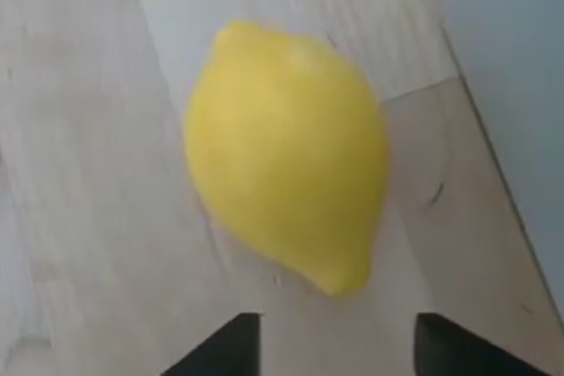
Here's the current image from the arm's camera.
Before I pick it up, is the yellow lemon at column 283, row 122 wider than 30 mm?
Yes
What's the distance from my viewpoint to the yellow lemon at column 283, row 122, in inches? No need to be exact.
Estimated at 4 in.
